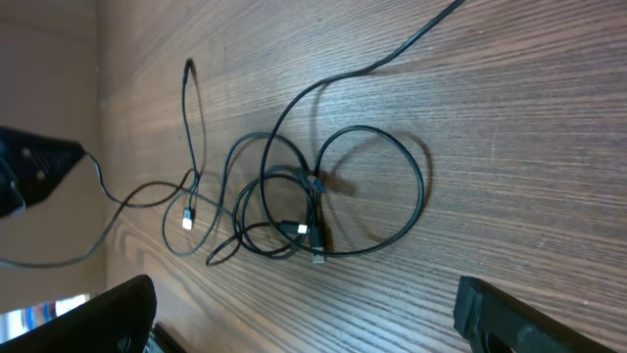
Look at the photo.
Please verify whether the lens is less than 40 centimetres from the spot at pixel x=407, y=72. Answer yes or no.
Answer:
yes
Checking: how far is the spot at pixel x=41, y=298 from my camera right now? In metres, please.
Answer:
about 0.779 metres
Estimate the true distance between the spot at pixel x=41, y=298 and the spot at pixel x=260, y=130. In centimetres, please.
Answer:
about 83.7 centimetres
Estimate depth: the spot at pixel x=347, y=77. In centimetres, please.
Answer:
about 24.5 centimetres
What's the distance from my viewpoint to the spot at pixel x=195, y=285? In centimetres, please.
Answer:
about 45.7 centimetres
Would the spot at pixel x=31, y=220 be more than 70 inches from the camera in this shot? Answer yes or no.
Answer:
no
